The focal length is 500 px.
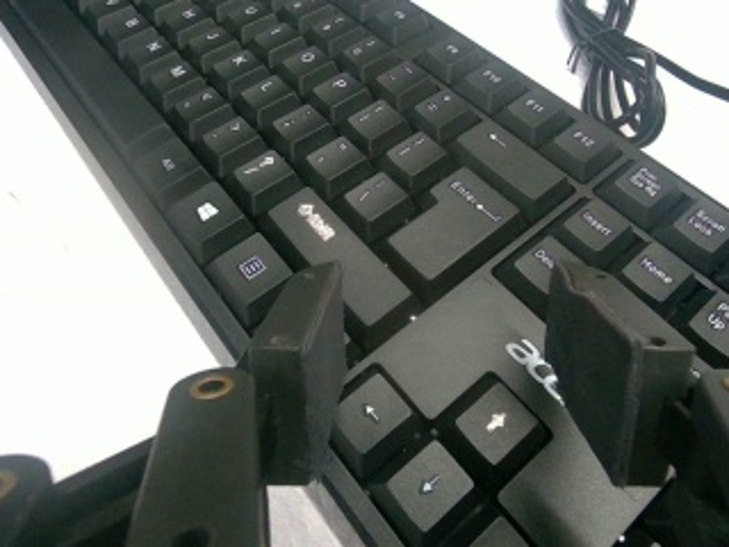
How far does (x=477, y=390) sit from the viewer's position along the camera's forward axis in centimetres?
11.0

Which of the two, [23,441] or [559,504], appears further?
[23,441]

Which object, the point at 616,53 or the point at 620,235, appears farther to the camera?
the point at 616,53

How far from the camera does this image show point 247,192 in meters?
0.14

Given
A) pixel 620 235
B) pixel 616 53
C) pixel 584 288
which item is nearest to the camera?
pixel 584 288

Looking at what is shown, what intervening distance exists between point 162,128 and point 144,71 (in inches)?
1.22

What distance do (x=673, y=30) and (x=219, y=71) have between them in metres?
0.19

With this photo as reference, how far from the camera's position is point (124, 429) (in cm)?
12.8

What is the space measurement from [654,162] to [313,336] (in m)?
0.12

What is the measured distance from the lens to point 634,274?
0.12 metres

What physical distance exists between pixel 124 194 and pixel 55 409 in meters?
0.06

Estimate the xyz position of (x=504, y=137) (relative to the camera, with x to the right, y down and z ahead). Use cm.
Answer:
(4.2, -4.0, 14.4)

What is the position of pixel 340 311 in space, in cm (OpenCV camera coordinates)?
(-0.4, 0.7, 9.2)

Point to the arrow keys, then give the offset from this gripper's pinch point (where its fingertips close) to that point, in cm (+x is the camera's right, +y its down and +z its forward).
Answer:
(500, 425), offset (1.1, 2.6, -0.8)

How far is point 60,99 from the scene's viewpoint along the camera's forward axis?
17.9 centimetres

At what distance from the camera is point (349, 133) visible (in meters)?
0.15

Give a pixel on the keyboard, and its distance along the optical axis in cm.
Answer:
[377, 137], 14.8 cm

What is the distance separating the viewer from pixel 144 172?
0.494 ft

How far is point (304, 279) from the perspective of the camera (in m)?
0.09
